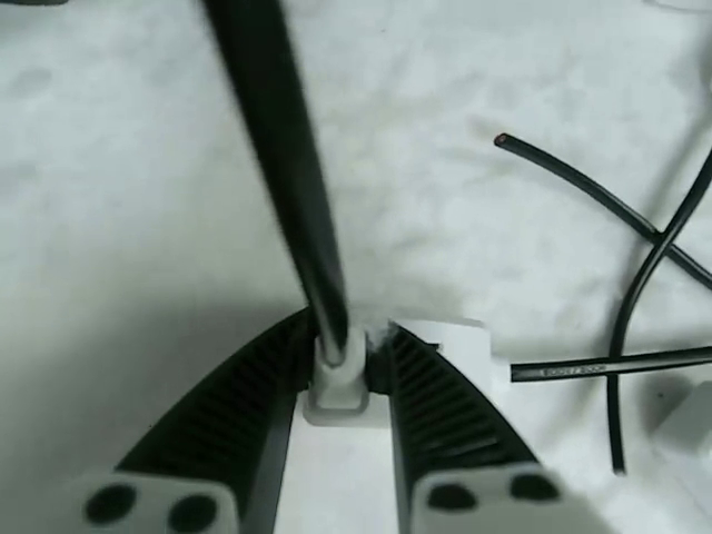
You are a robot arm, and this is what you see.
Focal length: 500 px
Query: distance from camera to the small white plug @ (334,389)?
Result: roughly 4.9 in
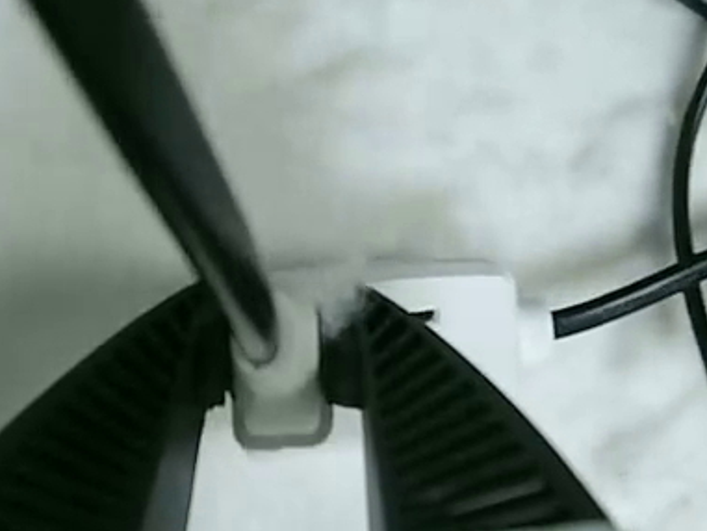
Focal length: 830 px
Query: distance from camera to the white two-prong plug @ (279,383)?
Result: roughly 4.8 in
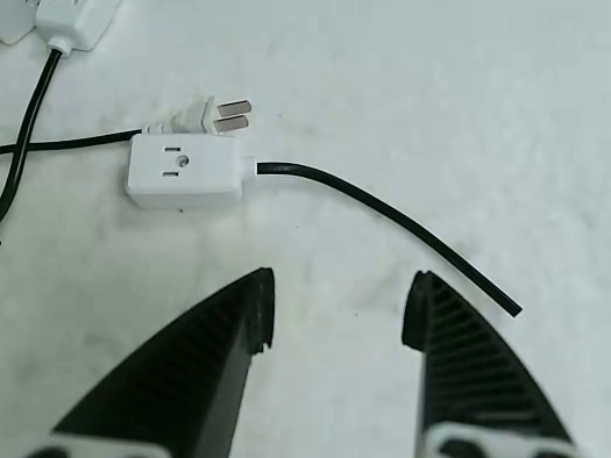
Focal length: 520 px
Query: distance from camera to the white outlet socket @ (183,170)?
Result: roughly 8.7 in
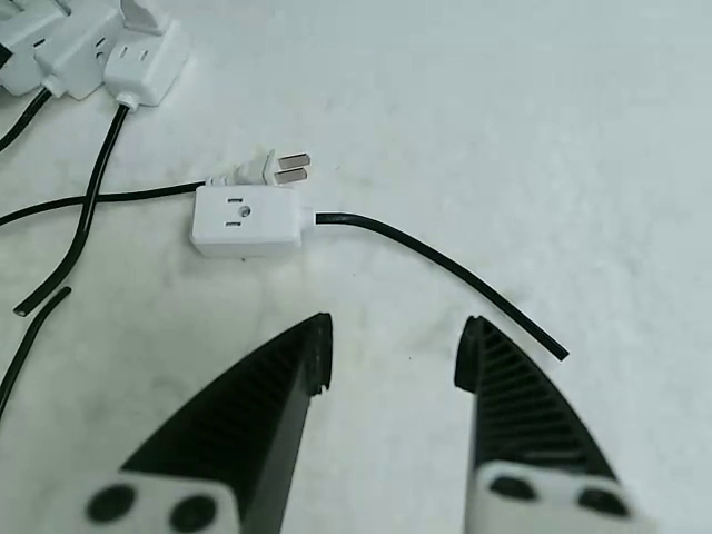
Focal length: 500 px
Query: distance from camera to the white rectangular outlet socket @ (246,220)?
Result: roughly 8.7 in
